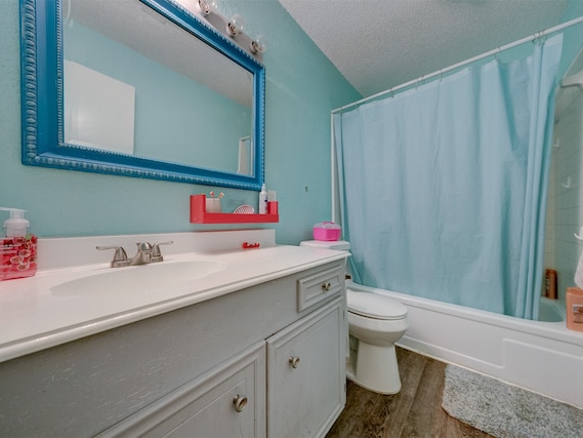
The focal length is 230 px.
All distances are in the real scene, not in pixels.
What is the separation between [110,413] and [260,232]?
0.92 meters

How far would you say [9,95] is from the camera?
61 centimetres

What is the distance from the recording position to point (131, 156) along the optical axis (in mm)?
816

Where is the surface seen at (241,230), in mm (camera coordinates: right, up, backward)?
(-265, -59, -1175)

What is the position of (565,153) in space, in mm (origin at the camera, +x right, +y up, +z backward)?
(1759, 422, -1523)

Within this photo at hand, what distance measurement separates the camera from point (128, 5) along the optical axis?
829 mm

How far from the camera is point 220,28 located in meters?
1.08

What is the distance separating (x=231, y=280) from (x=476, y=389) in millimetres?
1466

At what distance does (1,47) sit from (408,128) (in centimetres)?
192

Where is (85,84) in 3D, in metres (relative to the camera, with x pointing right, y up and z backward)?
(-0.68, 0.44, -0.73)

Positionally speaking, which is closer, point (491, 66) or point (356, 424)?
point (356, 424)

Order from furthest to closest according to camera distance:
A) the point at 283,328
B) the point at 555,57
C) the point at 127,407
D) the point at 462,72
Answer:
the point at 462,72, the point at 555,57, the point at 283,328, the point at 127,407

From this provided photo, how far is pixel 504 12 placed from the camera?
1491mm

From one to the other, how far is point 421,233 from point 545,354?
0.80 metres

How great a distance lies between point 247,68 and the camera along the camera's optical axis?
4.01 feet

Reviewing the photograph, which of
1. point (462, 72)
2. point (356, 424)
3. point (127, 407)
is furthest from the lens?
point (462, 72)

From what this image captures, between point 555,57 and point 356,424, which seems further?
point 555,57

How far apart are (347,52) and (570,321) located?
7.01 ft

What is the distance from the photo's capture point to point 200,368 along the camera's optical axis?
1.64 ft

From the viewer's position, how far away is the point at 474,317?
1.34m

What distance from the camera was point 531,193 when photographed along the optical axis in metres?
1.22

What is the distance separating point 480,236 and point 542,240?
249 mm
